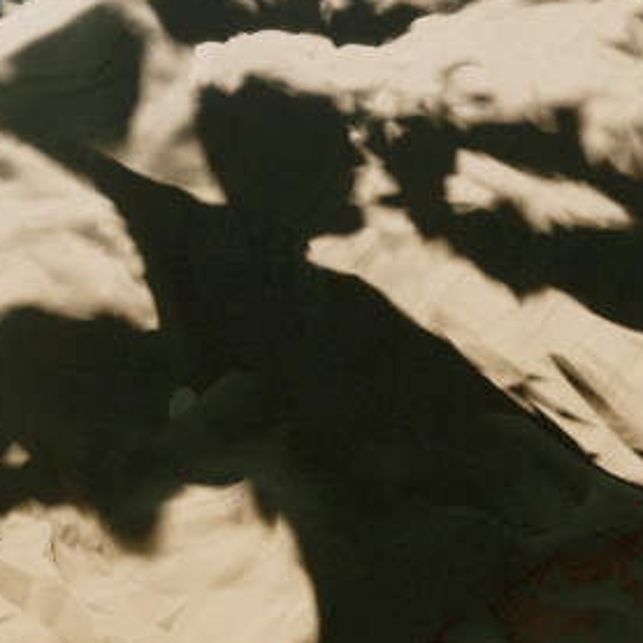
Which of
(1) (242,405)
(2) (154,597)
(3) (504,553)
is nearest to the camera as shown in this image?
(2) (154,597)

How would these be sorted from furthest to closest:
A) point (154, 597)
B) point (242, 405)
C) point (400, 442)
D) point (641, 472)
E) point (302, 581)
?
point (242, 405), point (400, 442), point (302, 581), point (154, 597), point (641, 472)

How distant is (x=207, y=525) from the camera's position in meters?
22.7

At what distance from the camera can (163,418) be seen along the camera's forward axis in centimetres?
2615

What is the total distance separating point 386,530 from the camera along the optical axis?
25301 millimetres

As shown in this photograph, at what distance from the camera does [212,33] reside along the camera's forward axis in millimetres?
31563

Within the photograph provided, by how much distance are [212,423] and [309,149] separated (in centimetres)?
1075

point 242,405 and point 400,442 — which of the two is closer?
point 400,442

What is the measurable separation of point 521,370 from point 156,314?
12673 mm

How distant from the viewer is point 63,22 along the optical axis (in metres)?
29.8

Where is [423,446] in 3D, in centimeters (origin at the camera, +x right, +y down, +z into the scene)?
(342, 415, 2404)

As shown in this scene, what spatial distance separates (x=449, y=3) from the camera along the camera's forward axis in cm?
2987

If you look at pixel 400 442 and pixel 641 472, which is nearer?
pixel 641 472

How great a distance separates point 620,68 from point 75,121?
19321 mm

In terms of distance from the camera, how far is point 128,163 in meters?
27.7

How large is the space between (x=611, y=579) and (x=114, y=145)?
29.7m

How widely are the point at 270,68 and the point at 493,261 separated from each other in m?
11.2

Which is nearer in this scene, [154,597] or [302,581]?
[154,597]

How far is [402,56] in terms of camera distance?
26.4 meters

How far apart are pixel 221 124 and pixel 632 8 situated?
15209mm

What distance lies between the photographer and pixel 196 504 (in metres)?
23.0

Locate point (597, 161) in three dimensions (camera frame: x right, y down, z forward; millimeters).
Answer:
(8150, -4663, 21487)

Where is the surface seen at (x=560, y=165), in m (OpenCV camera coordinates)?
(7.39, -4.73, 22.55)
